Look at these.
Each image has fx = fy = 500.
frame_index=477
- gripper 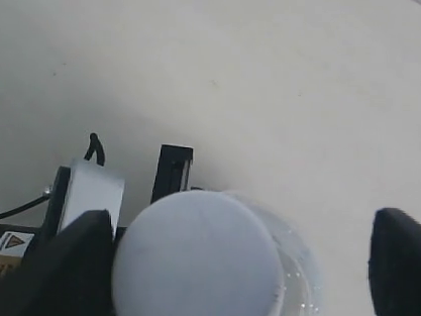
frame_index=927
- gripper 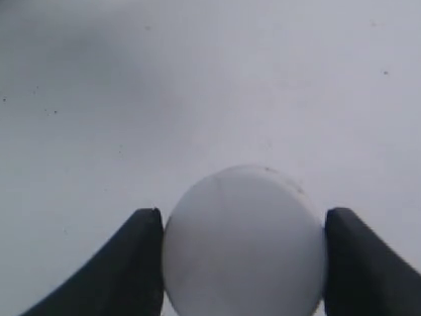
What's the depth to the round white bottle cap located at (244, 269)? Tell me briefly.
About 10.1 centimeters from the camera.
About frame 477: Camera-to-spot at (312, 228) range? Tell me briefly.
That's 34.2 centimeters.
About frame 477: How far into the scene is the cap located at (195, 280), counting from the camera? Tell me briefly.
Its depth is about 10.9 centimeters.
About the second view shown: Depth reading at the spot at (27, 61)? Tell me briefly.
It's about 17.8 centimeters away.
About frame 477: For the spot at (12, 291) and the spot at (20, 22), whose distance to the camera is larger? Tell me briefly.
The more distant is the spot at (20, 22).
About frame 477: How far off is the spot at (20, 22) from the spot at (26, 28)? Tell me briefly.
That's roughly 0.8 centimeters.
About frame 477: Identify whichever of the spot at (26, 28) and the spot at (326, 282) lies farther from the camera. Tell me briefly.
the spot at (26, 28)
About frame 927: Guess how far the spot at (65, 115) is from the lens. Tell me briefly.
18.0 centimeters from the camera.
